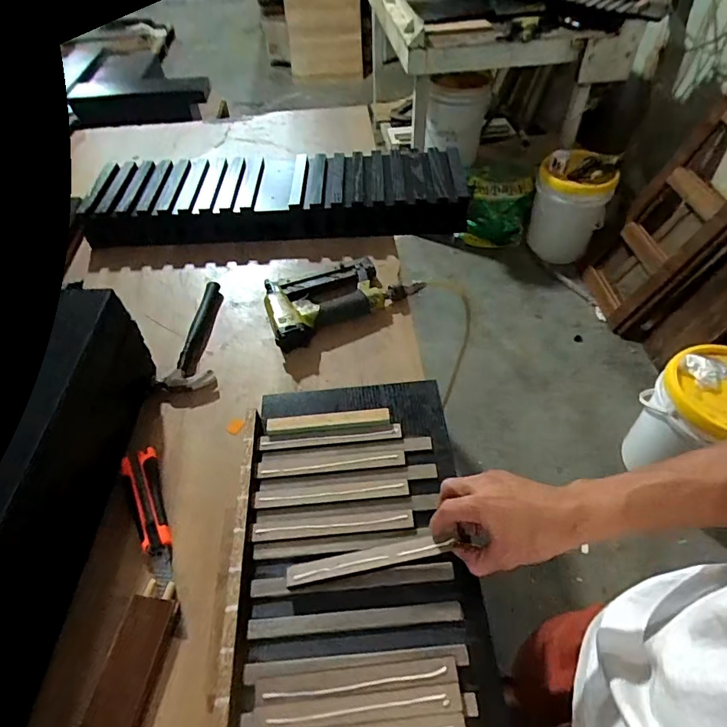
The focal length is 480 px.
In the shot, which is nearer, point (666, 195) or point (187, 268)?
point (187, 268)

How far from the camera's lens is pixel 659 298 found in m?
1.822

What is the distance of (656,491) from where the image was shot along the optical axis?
0.380m

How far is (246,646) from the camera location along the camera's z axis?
442 mm

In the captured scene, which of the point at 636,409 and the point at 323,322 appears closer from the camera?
the point at 323,322

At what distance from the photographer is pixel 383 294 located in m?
0.734

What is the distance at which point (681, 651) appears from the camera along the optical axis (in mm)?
321

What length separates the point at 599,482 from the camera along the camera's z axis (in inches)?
16.38

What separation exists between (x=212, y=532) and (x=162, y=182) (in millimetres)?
664

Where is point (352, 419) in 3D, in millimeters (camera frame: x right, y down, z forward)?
(-14, 68, 581)

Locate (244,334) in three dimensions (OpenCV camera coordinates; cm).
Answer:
(-18.5, -4.5, 73.8)

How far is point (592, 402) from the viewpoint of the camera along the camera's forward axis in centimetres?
171.4

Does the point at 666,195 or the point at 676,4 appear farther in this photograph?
the point at 676,4

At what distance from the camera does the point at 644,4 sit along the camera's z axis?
6.301ft

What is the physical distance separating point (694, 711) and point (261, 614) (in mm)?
347

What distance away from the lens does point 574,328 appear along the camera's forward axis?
6.597 feet

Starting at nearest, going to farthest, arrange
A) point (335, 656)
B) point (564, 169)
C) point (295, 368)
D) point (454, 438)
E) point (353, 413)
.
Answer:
point (335, 656) → point (353, 413) → point (295, 368) → point (454, 438) → point (564, 169)

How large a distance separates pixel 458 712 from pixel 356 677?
88mm

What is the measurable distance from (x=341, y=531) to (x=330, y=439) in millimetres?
113

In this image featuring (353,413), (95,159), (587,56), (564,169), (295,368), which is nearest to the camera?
(353,413)

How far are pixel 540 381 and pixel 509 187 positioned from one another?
97.5 cm

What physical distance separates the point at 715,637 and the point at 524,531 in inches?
5.42

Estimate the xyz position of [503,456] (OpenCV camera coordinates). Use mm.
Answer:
(464, 309, 1579)
